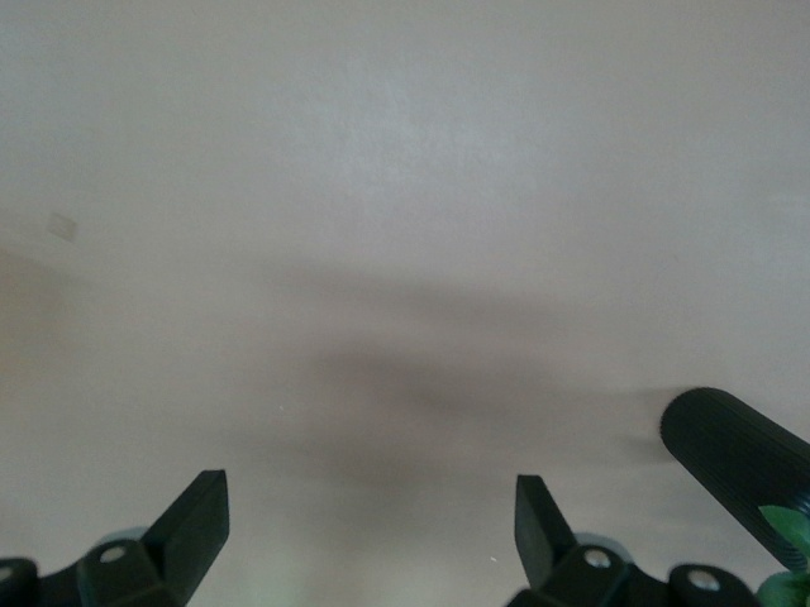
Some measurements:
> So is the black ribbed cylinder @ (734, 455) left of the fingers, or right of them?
Right!
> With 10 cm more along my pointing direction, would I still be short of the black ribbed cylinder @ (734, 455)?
Yep.
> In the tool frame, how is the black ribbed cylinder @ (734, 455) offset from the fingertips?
Right 31.7 cm, down 11.3 cm, forward 27.3 cm.
